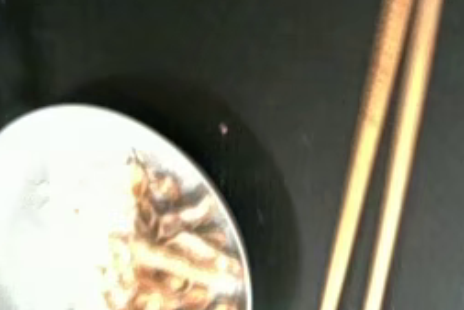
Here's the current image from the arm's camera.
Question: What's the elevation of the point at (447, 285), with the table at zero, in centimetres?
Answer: 0.0 cm.

